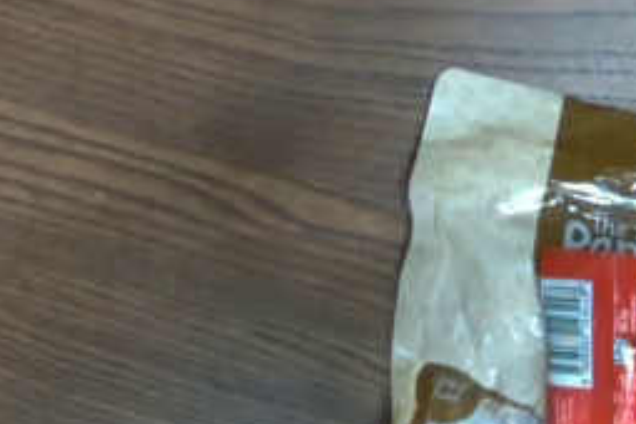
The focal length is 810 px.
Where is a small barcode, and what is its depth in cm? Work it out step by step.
Pixel: (569, 293)
Edge pixels: (567, 280), (567, 385)
Span in the image = 385 - 280 = 105 px
Real span: about 3.2 cm
Depth = focal length * real span / span in the image = 810 * 3.2 / 105 = 24.7 cm
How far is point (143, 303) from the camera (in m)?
0.29
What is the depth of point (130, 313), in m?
0.29
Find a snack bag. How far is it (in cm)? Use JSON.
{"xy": [547, 173], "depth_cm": 26.5}
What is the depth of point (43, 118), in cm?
29.1
